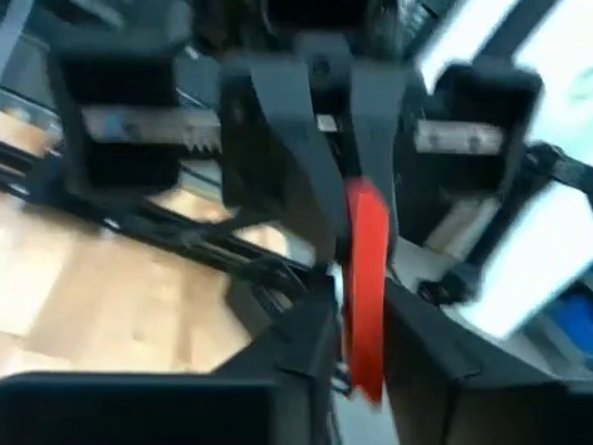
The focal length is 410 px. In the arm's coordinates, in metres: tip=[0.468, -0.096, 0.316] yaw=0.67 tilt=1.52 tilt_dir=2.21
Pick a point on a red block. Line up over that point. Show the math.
Red block: at (368, 351)
Where the gripper would land: below the picture
Offset right in the picture ≈ 0.001 m
Offset up in the picture ≈ -0.023 m, ignoring height (the point only appears above the landing spot because of the viewpoint)
Picture right, in the arm's axes = (cos(yaw), sin(yaw)) = (cos(0.67), sin(0.67)) = (0.784, 0.621)
Picture up, in the arm's axes = (-sin(yaw), cos(yaw)) = (-0.621, 0.784)
Move = offset right × picture right + offset up × picture up = 0.001 × (0.784, 0.621) + (-0.023) × (-0.621, 0.784) = (0.015, -0.017) m
Goal = tip + move = (0.468, -0.096) + (0.015, -0.017) = (0.483, -0.113) m
Length of the move = √(0.015² + (-0.017)²) = 0.023 m
Lined up before moving (within 0.02 m)? 0.023 ≥ 0.02, so no
